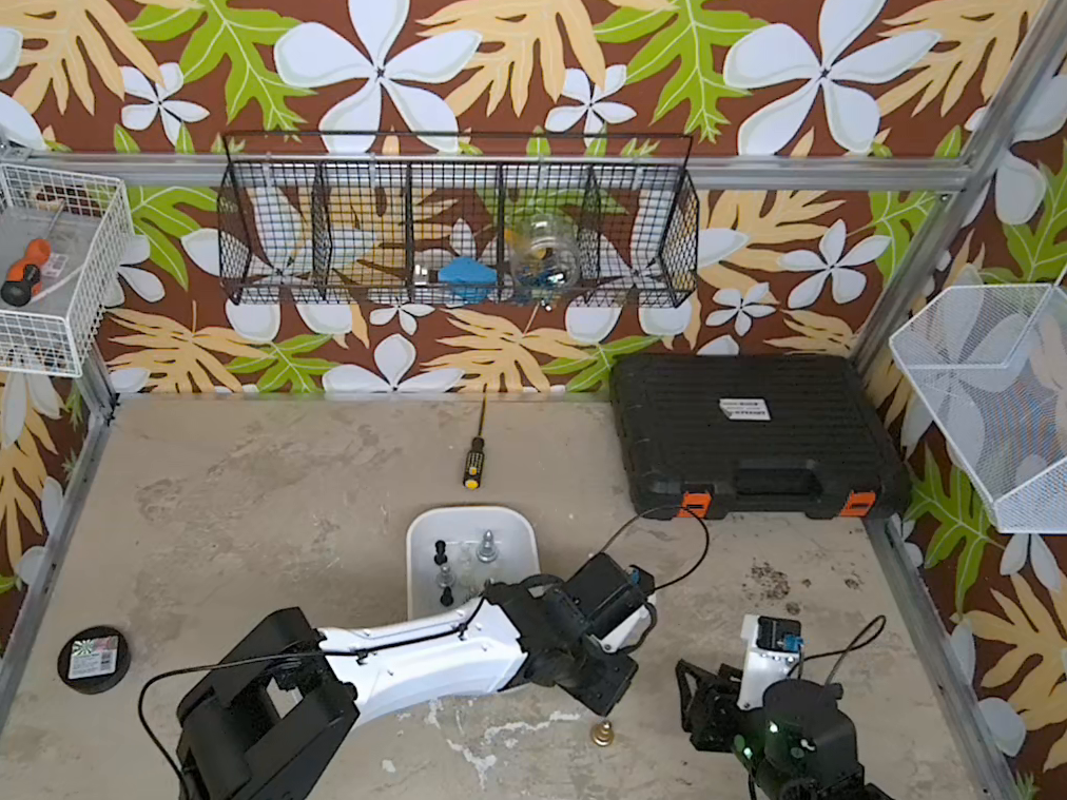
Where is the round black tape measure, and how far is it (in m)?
(91, 658), 0.932 m
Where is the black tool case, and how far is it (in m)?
(721, 436), 1.111 m
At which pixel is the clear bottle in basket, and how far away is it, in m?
(544, 261), 0.987 m
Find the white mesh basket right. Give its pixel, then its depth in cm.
(1063, 408), 82.7 cm
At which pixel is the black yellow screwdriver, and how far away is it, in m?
(473, 477), 1.111 m
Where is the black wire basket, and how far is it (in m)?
(570, 222), 0.992 m
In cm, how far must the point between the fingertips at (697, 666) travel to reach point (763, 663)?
11.2
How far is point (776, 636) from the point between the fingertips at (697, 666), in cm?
14.0
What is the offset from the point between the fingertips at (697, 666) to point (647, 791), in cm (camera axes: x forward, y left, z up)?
1.3, 5.1, -14.1
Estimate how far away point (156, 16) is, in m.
0.832
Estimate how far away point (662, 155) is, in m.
0.944
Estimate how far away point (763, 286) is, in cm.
111.3
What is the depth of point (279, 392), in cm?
126.7
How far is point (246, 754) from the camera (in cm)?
50.2
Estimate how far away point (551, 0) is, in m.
0.815
